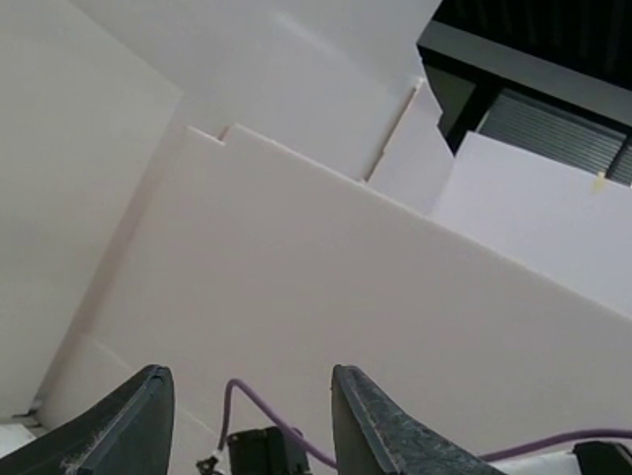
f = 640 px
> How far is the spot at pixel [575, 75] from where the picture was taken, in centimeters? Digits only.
381.2
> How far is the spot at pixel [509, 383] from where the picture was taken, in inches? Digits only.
29.5
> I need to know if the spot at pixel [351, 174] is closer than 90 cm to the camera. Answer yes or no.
no
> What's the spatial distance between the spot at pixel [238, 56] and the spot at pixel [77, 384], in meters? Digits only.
0.578
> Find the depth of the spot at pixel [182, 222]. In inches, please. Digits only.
37.3
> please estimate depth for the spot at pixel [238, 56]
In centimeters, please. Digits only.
103.7
